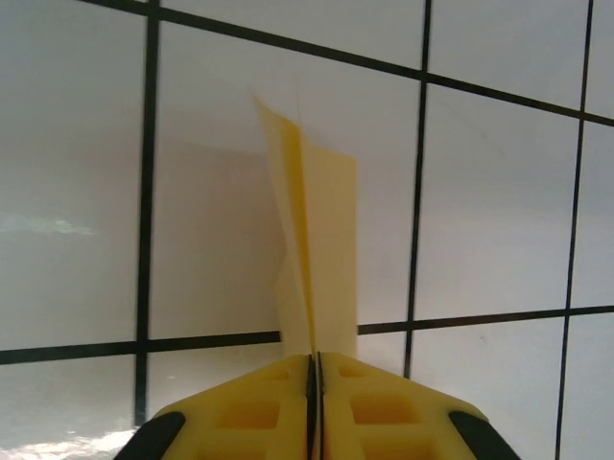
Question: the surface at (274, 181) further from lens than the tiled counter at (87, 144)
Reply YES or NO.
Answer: YES

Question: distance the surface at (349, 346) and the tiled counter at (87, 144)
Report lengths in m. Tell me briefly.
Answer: I get 0.110m.

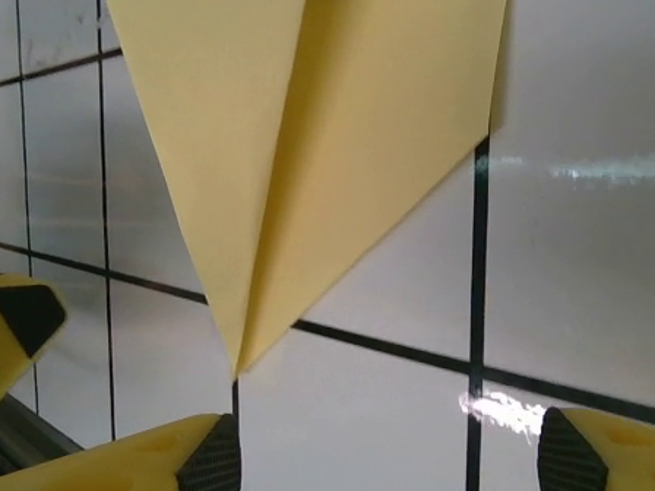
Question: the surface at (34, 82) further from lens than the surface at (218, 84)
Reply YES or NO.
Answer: YES

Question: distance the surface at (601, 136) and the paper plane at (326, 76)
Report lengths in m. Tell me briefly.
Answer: I get 0.083m.

